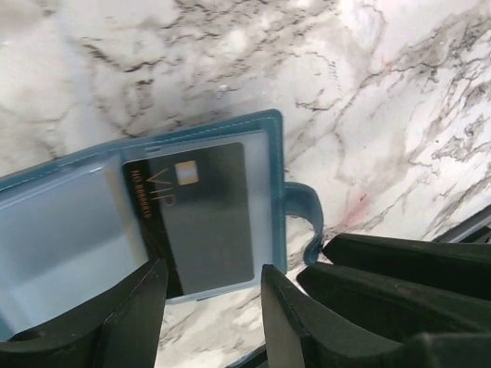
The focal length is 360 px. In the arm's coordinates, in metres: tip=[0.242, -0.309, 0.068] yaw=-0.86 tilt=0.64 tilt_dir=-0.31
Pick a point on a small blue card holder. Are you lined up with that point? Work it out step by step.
Small blue card holder: pixel (26, 245)
Going straight down, the gripper lands at: (170, 229)
Error right in the image ≈ -0.061 m
Error up in the image ≈ 0.013 m, ignoring height (the point only appears below the landing spot because of the viewpoint)
Image right, in the arm's axes = (cos(yaw), sin(yaw)) = (cos(-0.86), sin(-0.86)) = (0.652, -0.758)
Image up, in the arm's axes = (-sin(yaw), cos(yaw)) = (0.758, 0.652)
Move = error right × image right + error up × image up = -0.061 × (0.652, -0.758) + 0.013 × (0.758, 0.652) = (-0.030, 0.055) m
Goal = tip + move = (0.242, -0.309) + (-0.030, 0.055) = (0.212, -0.254) m
Distance to move = √((-0.030)² + 0.055²) = 0.063 m
Lined up (within 0.02 m)? 0.063 ≥ 0.02, so no
